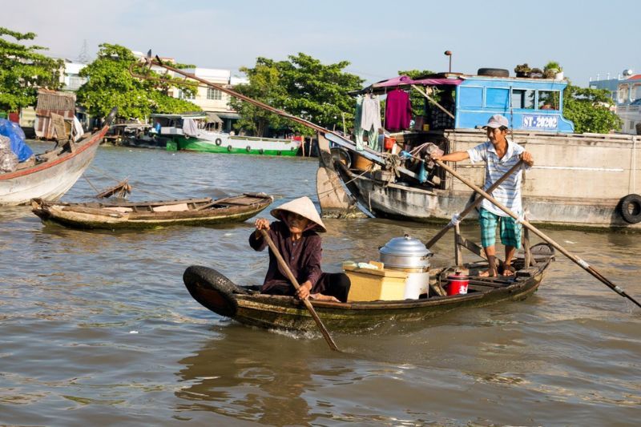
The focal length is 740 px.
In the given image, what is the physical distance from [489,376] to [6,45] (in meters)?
49.6

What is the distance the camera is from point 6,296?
805 centimetres

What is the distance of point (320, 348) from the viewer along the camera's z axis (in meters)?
6.48

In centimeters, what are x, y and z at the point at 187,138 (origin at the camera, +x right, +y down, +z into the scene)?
(-891, -500, 4947)

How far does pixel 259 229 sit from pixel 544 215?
1153cm

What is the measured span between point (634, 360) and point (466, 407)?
7.34 ft

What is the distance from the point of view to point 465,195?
16078 millimetres

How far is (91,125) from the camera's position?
58.1 meters

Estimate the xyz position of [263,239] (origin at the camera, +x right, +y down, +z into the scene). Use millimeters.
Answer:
(-485, 224, 6230)

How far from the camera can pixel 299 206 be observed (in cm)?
614

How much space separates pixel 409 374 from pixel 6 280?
17.6 ft

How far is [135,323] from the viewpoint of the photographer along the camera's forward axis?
7188mm

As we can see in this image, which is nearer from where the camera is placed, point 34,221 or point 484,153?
point 484,153

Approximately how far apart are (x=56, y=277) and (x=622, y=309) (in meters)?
6.84

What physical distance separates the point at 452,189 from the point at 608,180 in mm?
3464

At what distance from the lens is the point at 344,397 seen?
17.5 feet

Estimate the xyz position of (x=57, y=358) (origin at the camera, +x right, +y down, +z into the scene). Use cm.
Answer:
(-215, 118, 601)

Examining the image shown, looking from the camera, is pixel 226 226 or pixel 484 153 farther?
pixel 226 226

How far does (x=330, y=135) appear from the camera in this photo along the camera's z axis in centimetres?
1647

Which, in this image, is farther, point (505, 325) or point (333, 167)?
point (333, 167)

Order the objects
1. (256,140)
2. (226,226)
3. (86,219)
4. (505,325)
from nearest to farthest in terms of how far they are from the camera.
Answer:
(505,325) → (86,219) → (226,226) → (256,140)

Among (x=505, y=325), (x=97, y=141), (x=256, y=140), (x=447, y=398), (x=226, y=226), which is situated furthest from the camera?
(x=256, y=140)

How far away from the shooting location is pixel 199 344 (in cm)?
645
